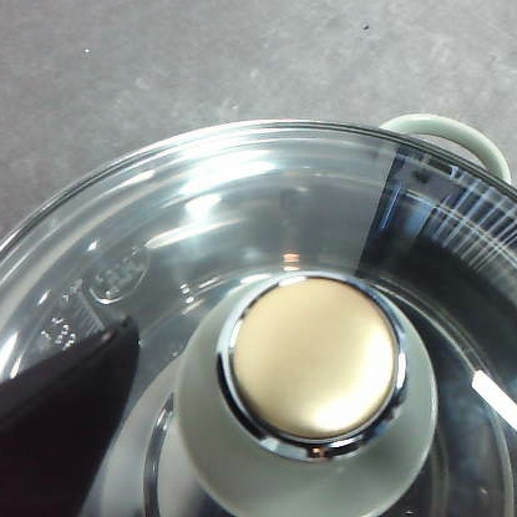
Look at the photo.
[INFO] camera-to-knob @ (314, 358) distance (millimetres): 135
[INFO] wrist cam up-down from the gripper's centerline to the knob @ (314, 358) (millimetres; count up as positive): -7
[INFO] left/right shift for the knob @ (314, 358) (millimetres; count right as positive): -3
